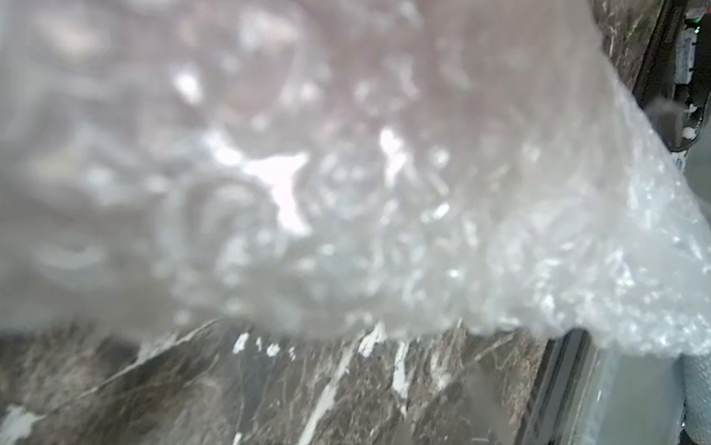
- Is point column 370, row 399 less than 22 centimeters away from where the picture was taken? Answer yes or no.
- Yes
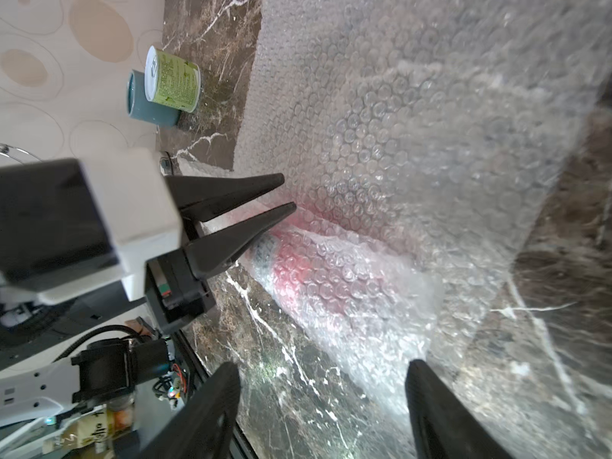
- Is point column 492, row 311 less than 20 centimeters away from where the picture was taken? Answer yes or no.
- Yes
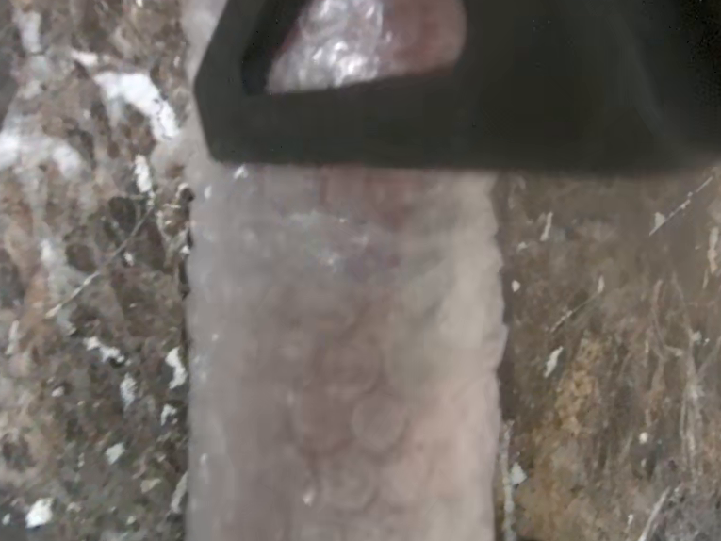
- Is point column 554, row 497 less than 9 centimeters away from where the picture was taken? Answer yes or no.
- No
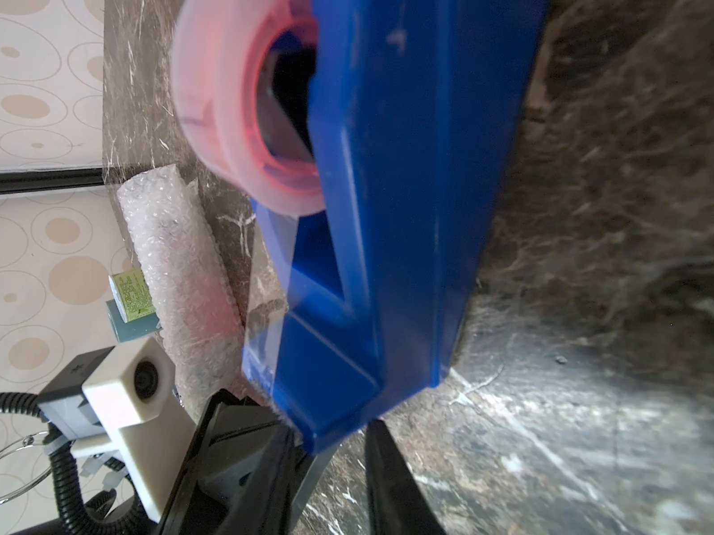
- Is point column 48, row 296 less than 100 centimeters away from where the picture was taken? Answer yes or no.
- Yes
